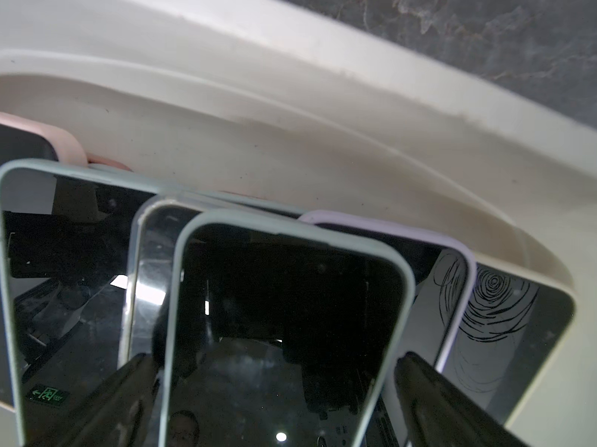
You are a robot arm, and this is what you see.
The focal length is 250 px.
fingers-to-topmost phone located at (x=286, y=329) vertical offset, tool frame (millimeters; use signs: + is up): 15
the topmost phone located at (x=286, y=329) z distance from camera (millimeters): 91
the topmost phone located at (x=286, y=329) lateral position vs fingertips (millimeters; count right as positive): 3
